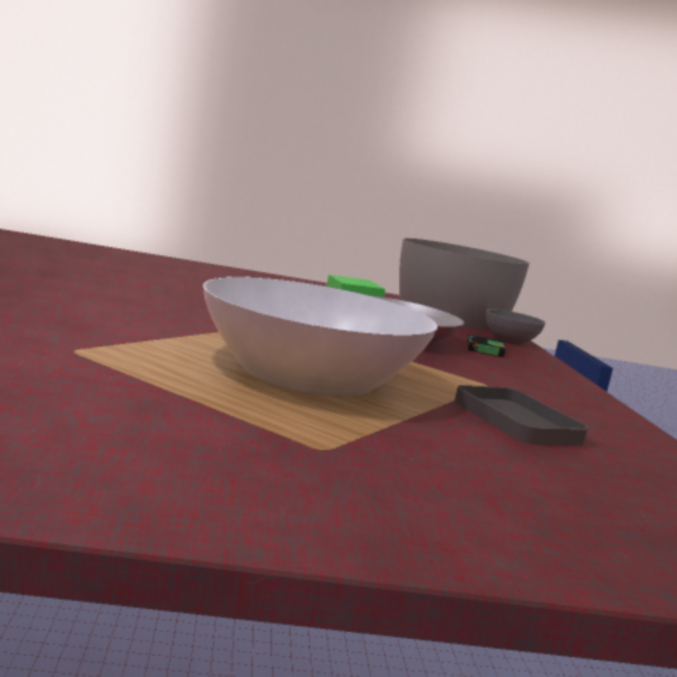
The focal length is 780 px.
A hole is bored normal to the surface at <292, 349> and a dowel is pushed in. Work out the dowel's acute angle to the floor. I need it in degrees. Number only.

31

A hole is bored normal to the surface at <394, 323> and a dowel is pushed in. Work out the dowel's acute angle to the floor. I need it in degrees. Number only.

27

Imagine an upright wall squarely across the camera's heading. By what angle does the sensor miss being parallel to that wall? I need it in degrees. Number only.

12

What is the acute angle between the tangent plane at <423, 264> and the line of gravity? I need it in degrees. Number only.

5

